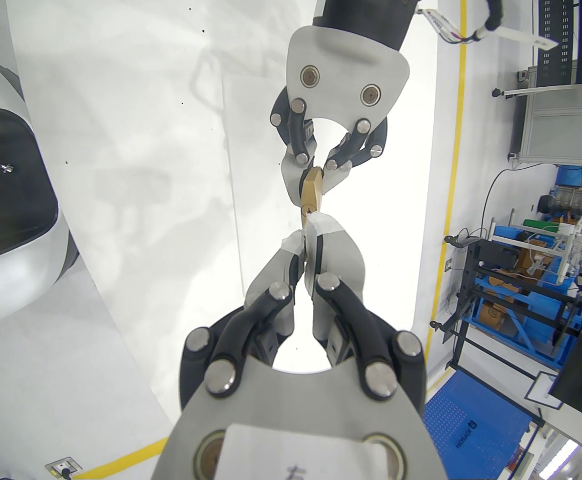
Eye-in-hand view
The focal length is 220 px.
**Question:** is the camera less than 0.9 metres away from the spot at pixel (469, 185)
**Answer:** No.

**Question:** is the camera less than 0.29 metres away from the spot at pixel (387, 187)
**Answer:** No.

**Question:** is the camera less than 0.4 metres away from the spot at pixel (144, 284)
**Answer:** Yes.

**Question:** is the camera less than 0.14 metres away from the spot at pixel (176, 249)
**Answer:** No.

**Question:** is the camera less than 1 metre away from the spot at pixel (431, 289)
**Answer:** No.

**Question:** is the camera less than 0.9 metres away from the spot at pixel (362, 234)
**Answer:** Yes.

